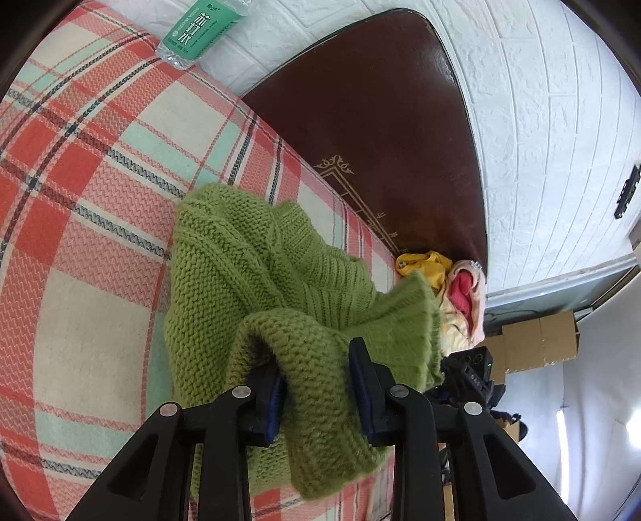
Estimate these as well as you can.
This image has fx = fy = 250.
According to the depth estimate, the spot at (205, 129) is 19 cm from the camera.
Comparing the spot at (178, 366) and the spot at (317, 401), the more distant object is the spot at (178, 366).
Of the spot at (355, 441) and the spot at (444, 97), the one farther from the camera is the spot at (444, 97).
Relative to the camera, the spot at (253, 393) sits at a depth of 8 cm.
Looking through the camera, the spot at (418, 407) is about 7 cm away.
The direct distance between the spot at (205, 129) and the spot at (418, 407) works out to 27 cm.
